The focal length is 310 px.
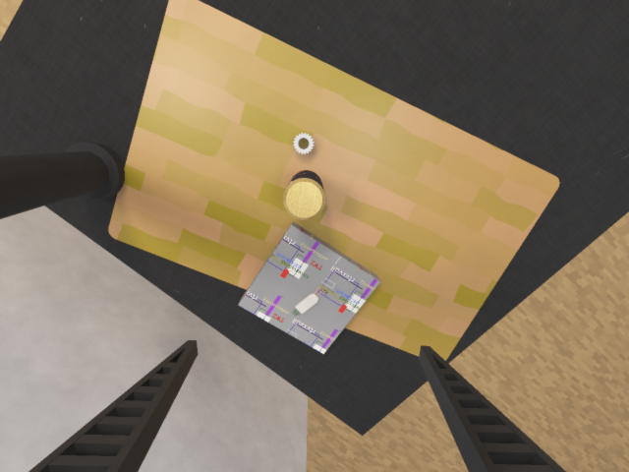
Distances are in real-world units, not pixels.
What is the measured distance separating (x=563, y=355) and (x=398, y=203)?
5.981 feet

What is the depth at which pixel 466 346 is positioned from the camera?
1.981 ft

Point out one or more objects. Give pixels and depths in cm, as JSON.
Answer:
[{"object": "gear", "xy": [297, 143], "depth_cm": 47.4}, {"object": "can", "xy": [305, 196], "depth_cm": 38.4}, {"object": "box", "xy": [303, 277], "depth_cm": 52.9}, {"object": "plug", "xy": [305, 304], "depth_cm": 53.5}]

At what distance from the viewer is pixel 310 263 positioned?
522 millimetres

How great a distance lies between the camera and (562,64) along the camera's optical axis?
1.536ft

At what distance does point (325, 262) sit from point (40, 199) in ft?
1.247

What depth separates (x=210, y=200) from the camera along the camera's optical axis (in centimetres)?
52.0

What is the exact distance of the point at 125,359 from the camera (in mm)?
636

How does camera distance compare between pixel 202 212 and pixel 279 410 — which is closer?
pixel 202 212

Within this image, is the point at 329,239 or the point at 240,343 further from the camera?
the point at 240,343

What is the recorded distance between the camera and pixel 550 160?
507 millimetres

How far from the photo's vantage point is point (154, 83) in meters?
0.470

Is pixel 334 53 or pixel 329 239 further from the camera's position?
pixel 329 239

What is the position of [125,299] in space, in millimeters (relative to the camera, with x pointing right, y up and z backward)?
(-454, -152, -752)

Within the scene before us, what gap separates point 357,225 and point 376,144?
0.136m

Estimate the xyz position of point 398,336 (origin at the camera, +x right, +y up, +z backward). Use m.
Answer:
(0.159, -0.191, -0.594)

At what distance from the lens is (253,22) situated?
1.479ft

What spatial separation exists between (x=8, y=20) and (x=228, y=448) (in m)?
1.765
